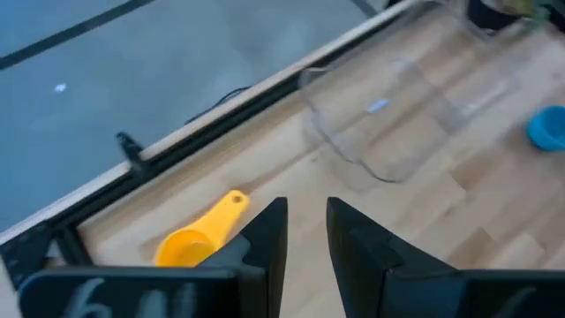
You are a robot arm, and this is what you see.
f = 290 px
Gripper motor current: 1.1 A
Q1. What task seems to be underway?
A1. The gripper may be about to pick up something from the wooden surface, though it isn't holding anything visible yet.

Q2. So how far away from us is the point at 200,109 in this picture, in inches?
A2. About 54 inches.

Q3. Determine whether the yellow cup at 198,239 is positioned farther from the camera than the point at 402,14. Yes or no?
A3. No.

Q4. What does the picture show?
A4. A two-fingered black gripper is over a light wooden surface with a yellow scoop-like cup with a handle, a clear plastic container and a small blue object.

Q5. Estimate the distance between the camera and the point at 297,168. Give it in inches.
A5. About 16 inches.

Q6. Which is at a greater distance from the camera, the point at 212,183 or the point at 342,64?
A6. The point at 342,64.

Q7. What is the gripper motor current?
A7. The gripper motor current is 1.1 A.

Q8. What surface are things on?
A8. A light wooden tabletop

